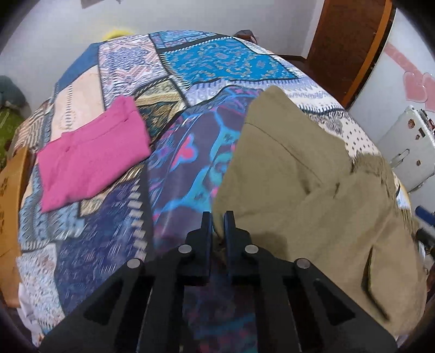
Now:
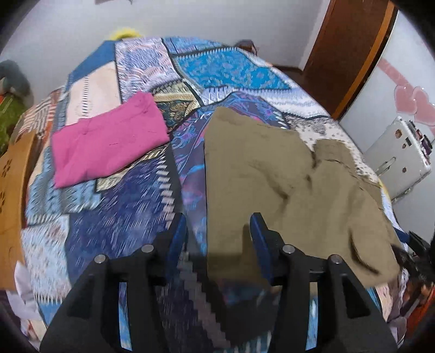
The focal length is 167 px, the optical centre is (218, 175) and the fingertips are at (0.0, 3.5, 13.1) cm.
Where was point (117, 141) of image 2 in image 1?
[97, 157]
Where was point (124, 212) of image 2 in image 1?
[100, 250]
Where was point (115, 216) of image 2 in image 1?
[94, 251]
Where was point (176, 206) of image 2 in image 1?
[149, 255]
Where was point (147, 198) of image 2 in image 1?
[119, 237]
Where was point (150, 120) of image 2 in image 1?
[130, 130]
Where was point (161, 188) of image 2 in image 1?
[133, 226]
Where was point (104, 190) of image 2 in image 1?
[87, 215]
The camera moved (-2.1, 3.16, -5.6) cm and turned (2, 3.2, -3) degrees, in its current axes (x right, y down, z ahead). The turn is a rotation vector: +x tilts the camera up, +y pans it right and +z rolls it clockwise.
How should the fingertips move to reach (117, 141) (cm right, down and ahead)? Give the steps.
In image 1: (97, 157)
Lens distortion: too large to triangulate
Depth by eye ≈ 26.9 cm
Right of the camera ≈ -19.0 cm
Down from the camera ≈ -6.4 cm
From the fingertips = (right, down, depth) - fingertips = (-19.0, -6.4, 26.9) - (0.0, 3.5, 13.1) = (-19.0, -9.9, 13.8) cm
Would the fingertips close on that exact spot? no
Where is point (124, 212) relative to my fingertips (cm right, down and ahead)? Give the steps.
In image 1: (100, 250)
Lens distortion: too large to triangulate
Depth by eye ≈ 17.6 cm
Right of the camera ≈ -11.4 cm
Down from the camera ≈ 4.5 cm
From the fingertips = (right, down, depth) - fingertips = (-11.4, 4.5, 17.6) - (0.0, 3.5, 13.1) = (-11.4, 1.0, 4.5) cm
Would the fingertips close on that exact spot? no
